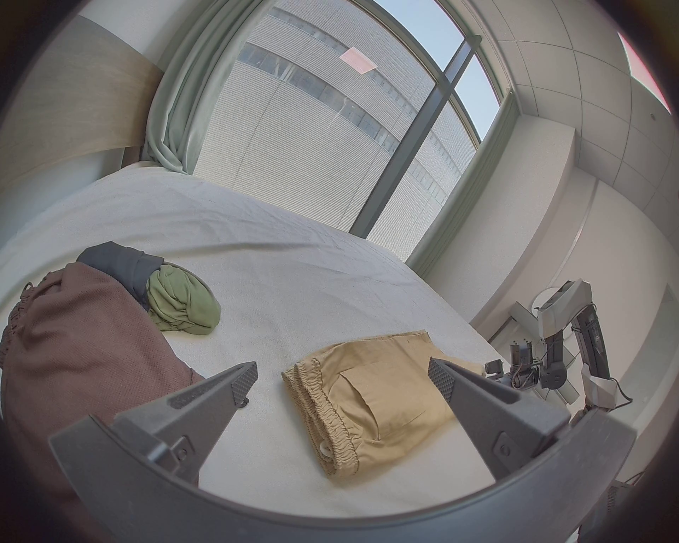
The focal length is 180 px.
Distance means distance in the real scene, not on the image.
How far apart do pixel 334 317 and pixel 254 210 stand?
0.649m

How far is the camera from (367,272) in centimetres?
81.7

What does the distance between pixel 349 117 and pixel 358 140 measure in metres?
0.178

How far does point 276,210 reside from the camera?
37.41 inches

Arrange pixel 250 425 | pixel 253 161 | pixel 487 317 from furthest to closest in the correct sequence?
pixel 487 317
pixel 253 161
pixel 250 425

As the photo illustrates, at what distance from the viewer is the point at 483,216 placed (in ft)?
5.513

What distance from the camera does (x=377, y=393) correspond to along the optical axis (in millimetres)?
247

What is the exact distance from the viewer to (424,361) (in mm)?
404

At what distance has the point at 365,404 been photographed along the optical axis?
22.1cm

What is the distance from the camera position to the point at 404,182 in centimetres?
144.8

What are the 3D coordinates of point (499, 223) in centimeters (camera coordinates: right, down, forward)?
(173.6, -51.4, 154.3)

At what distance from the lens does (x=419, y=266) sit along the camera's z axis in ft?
6.340

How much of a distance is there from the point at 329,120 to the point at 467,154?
5.385 ft

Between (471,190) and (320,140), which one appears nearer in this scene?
(320,140)

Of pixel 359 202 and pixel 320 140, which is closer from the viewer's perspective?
pixel 320 140

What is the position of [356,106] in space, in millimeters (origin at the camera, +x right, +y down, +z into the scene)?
(124, -1155, 1011)

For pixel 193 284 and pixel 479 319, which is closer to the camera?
pixel 193 284

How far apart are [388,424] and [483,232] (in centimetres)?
222.0

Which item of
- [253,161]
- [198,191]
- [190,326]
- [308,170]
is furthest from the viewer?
[308,170]

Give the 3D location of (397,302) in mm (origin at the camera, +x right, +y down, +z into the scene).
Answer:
(232, 121, 695)

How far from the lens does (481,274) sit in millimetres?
1657

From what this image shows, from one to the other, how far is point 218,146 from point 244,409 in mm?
1240

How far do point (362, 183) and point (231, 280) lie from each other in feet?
4.464
